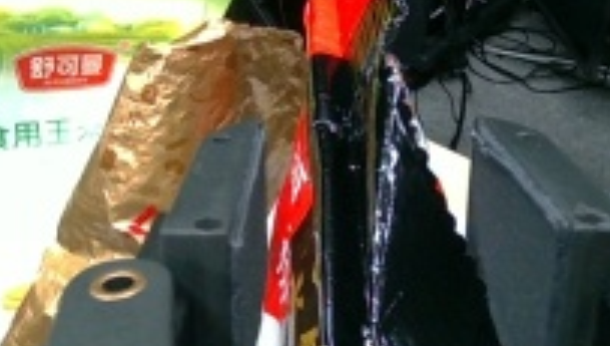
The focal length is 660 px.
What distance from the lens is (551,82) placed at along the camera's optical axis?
1750 mm

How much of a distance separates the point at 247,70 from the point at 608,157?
1470 millimetres

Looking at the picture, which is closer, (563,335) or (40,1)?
(563,335)

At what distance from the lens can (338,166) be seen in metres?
0.111

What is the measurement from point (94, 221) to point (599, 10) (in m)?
1.556

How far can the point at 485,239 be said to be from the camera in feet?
0.316

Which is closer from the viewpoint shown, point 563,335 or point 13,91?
point 563,335

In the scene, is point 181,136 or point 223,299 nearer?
point 223,299

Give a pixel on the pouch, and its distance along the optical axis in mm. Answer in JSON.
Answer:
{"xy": [356, 263], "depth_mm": 109}

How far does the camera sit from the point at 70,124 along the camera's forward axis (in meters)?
0.274

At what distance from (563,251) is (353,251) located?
42 mm

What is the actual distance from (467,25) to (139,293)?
6.000 feet

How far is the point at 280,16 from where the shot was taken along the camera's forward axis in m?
1.639

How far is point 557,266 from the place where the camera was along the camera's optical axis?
74 mm

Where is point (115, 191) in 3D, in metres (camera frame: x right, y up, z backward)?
(-0.061, -0.005, -0.211)

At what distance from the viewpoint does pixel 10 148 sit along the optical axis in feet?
0.865

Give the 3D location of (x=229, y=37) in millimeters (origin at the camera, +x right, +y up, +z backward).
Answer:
(-25, 45, -212)

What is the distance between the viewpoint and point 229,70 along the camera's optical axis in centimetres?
21.4
